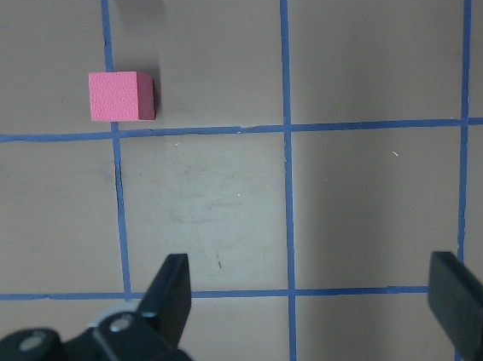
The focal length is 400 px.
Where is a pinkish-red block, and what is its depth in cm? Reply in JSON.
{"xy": [120, 95], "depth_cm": 48.7}
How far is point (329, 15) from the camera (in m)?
0.526
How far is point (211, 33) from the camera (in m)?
0.533
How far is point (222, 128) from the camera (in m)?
0.549
